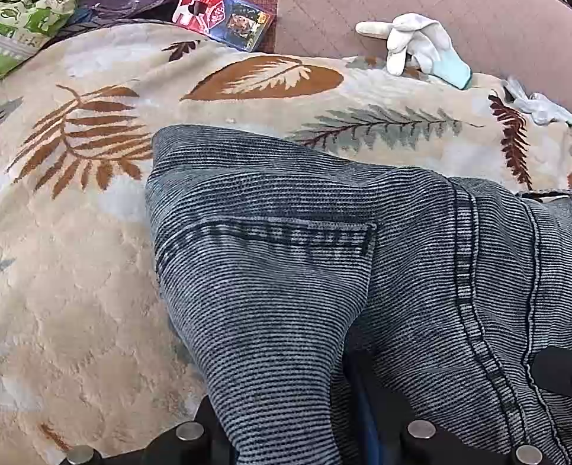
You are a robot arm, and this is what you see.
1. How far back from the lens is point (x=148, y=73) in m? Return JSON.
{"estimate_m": 0.305}
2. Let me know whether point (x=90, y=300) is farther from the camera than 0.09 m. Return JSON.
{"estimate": true}
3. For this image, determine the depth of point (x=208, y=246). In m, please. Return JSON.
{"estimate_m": 0.106}
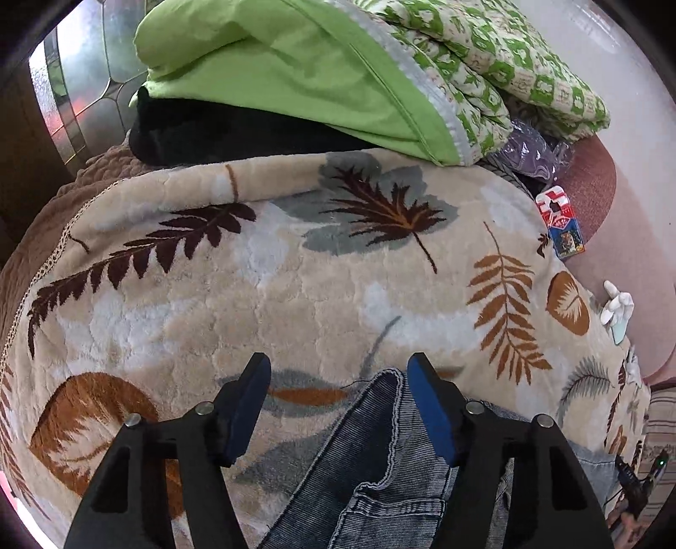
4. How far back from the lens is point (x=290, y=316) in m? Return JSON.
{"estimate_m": 0.169}
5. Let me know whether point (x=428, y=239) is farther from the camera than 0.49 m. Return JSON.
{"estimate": false}
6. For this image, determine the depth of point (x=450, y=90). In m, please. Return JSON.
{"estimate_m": 0.174}
